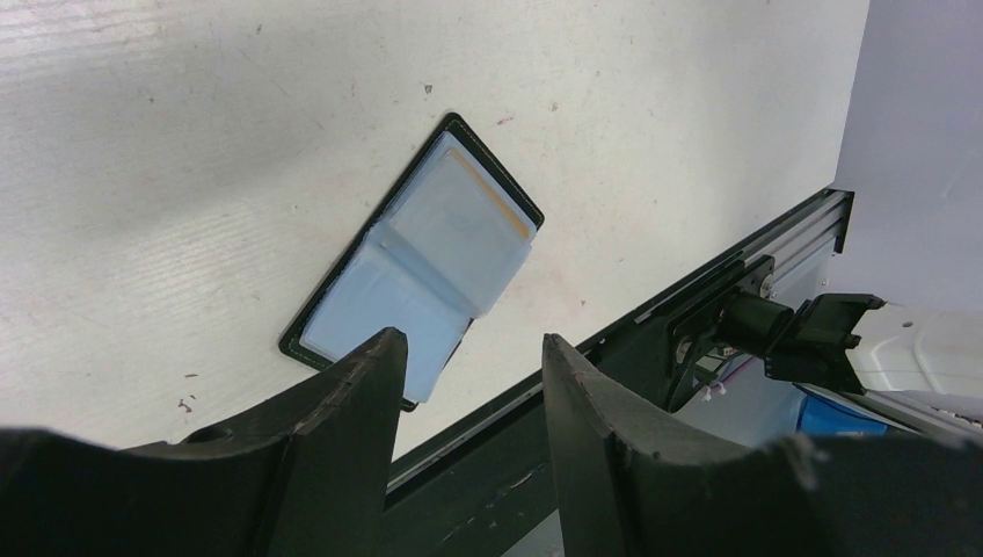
[request] Still short of the card holder seen at (424, 269) after the jaws advance 300 mm straight ahead?
a: No
b: Yes
[reply] a: No
[request] Sideways adjustment for the card holder seen at (424, 269)?
a: left 33 mm
b: right 33 mm
[reply] a: left 33 mm
